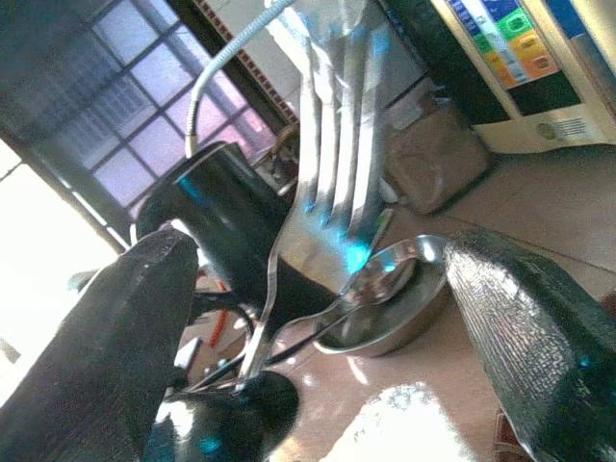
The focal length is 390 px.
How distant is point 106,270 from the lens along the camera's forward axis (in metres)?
0.072

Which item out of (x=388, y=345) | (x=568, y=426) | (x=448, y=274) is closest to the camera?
(x=568, y=426)

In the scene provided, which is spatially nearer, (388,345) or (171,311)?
(171,311)

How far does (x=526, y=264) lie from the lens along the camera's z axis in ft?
0.234

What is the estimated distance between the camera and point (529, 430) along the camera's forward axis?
0.069m

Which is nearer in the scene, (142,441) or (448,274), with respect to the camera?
(142,441)

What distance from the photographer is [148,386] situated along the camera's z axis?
6.8 centimetres

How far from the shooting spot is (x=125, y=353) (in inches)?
2.44

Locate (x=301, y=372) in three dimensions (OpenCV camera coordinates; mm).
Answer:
(-6, 159, 414)

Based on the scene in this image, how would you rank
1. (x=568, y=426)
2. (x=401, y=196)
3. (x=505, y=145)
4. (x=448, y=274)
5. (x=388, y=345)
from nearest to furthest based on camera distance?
(x=568, y=426)
(x=448, y=274)
(x=388, y=345)
(x=505, y=145)
(x=401, y=196)

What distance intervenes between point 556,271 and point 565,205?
0.311 m

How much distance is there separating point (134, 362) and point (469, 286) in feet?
0.233

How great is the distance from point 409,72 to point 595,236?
0.962 ft

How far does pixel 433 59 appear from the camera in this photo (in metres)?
0.439

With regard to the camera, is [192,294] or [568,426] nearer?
[568,426]

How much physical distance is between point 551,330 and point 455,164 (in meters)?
0.434

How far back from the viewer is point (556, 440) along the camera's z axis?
63 millimetres

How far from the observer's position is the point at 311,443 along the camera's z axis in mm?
311

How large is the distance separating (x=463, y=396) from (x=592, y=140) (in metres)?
0.239

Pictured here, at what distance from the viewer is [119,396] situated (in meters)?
0.060

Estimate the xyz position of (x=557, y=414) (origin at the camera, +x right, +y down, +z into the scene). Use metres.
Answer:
(0.041, 0.031, 0.062)

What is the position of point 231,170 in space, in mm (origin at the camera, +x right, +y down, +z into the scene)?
(-104, -76, 525)

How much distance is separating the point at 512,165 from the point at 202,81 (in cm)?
41.0
